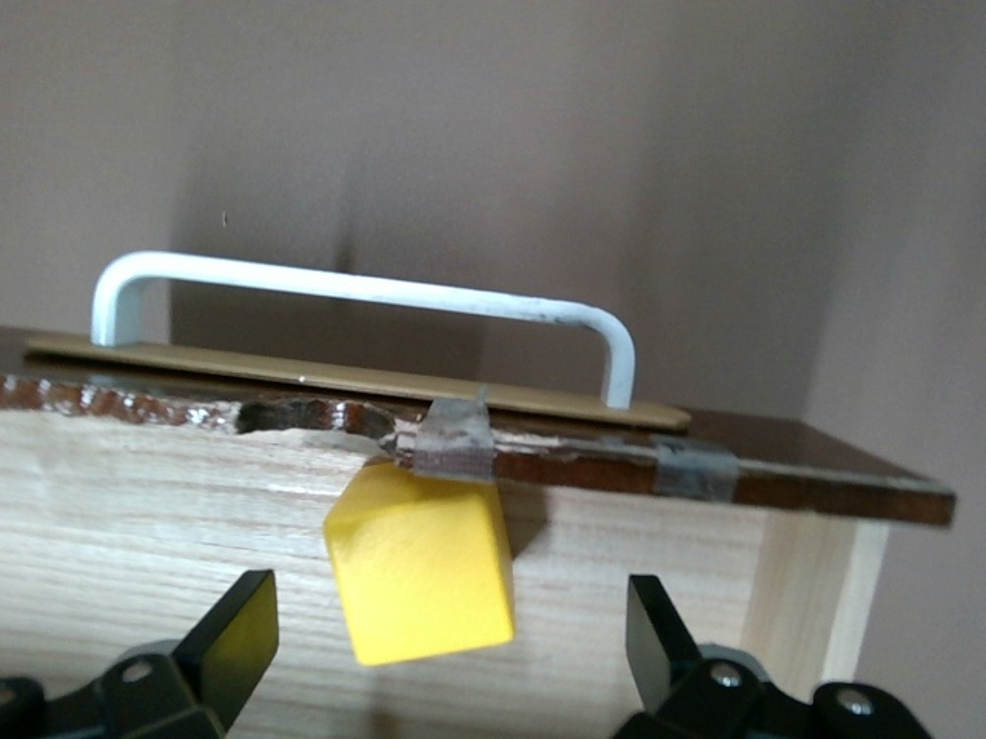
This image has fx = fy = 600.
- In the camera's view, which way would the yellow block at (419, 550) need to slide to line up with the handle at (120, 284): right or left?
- left
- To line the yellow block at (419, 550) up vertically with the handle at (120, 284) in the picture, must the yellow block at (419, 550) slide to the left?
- yes
